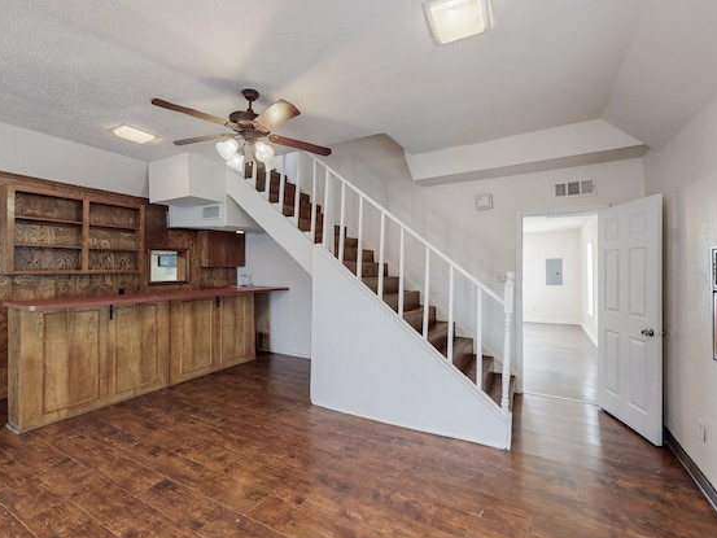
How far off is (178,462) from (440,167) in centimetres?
354

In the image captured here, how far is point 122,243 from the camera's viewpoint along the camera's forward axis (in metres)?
4.52

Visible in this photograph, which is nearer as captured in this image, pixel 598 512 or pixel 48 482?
pixel 598 512

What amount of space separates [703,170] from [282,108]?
283 centimetres

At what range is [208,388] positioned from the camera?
4.01 metres

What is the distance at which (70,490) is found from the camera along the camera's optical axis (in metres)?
2.21

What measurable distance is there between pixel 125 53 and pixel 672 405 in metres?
4.63

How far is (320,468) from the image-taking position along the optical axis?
2349mm

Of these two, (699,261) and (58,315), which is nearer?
(699,261)

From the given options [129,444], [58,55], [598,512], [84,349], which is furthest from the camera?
[84,349]

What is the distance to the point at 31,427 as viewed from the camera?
10.0 ft

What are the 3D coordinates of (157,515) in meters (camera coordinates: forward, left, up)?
(1.96, 1.11, -1.38)

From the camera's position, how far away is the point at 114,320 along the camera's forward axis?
3.61 meters

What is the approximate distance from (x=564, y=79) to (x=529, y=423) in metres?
2.83

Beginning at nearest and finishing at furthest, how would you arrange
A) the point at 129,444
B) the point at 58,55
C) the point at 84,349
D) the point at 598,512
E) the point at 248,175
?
the point at 598,512 → the point at 58,55 → the point at 129,444 → the point at 84,349 → the point at 248,175

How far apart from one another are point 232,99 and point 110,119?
4.41 ft

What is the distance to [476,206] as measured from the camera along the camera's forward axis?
148 inches

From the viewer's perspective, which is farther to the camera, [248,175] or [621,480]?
[248,175]

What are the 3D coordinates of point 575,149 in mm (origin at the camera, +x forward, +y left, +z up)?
(2943, -2025, 1110)

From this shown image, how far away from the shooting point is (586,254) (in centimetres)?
753

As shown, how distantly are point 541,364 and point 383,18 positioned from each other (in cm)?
477

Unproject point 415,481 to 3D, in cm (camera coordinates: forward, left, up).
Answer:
(217, -39, -140)

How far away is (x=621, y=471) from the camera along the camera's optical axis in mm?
2171
